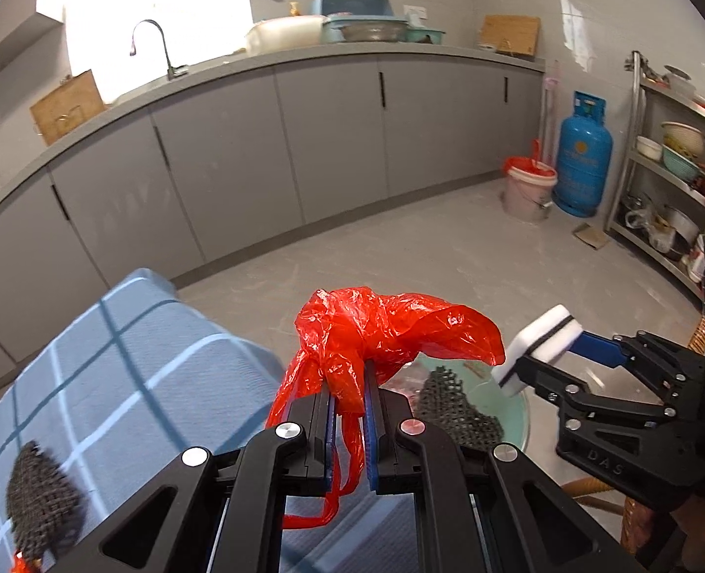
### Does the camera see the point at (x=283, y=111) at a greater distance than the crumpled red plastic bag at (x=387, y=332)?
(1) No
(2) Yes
2

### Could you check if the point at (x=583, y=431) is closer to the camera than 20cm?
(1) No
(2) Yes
2

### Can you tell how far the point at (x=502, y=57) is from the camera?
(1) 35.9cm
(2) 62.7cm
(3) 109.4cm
3

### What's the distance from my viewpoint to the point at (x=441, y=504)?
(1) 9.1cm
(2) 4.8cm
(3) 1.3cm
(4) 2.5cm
2

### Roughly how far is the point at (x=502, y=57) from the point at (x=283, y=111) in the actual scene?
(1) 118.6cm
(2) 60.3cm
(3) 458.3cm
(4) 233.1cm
1

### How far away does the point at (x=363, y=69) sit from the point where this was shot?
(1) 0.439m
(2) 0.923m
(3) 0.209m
2

